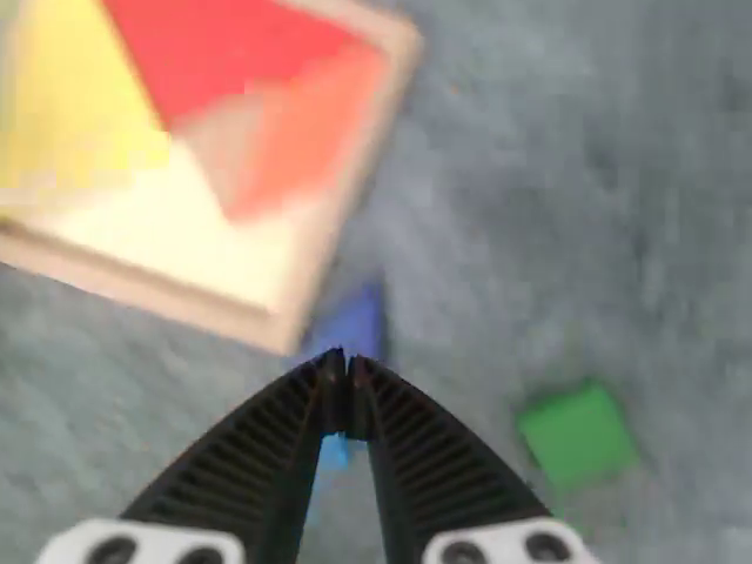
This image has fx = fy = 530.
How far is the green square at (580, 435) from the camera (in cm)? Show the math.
True size ≈ 3.7 cm
Edge pixels: (533, 456), (623, 417)
Size in pixels = sqrt((623 - 533)^2 + (456 - 417)^2) = 98 px
Depth = focal length * true size / size in pixels = 530 * 3.7 / 98 = 20.0 cm
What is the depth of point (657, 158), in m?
0.182
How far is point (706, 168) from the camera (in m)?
0.183
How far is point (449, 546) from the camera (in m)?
0.074
